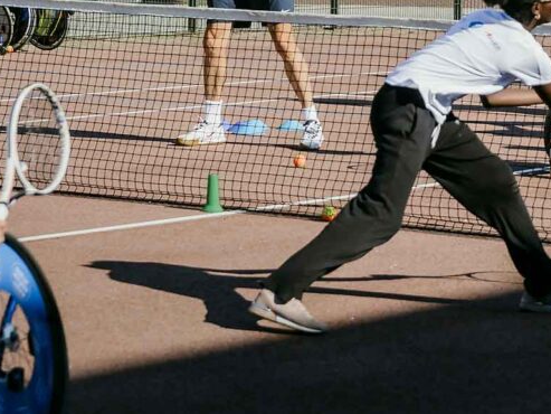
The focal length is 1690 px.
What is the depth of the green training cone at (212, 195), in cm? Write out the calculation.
Endpoints: (212, 172), (212, 213)
Actual span ≈ 20.1 cm
Span in the image = 213 - 172 = 41 px
Distance from the camera = focal length × actual span / span in the image = 1690 × 20.1 / 41 = 828.5 cm
